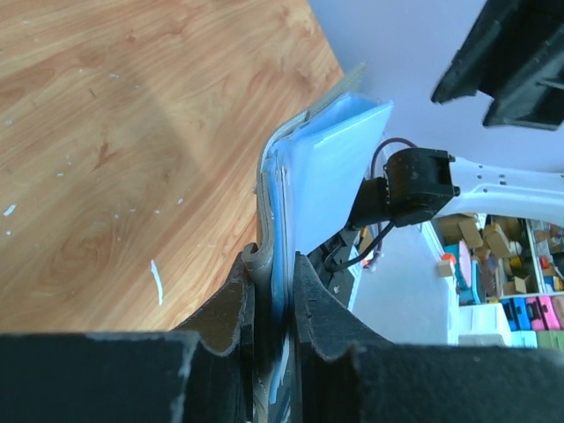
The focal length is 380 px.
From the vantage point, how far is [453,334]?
875 mm

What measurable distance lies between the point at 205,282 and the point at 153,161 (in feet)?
0.35

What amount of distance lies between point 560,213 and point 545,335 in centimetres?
386.1

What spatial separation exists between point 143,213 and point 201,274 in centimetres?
7.1

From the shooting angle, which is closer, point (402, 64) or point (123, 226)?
point (123, 226)

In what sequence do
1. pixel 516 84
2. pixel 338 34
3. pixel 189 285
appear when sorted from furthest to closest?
pixel 338 34, pixel 189 285, pixel 516 84

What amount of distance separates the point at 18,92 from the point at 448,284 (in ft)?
3.12

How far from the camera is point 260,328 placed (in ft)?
0.34

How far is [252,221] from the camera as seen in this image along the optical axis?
0.39 metres

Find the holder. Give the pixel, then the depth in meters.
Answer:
(322,167), 0.167 meters

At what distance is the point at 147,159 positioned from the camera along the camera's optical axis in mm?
302

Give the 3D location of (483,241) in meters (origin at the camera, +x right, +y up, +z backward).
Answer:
(2.079, -0.305, -3.926)

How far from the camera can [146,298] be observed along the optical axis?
273mm

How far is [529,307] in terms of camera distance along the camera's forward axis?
12.171ft

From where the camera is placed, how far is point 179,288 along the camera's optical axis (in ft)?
0.98

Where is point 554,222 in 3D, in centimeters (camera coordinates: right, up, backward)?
(34.6, -1.4, -48.0)

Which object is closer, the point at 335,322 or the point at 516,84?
the point at 335,322

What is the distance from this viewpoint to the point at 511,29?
198 mm
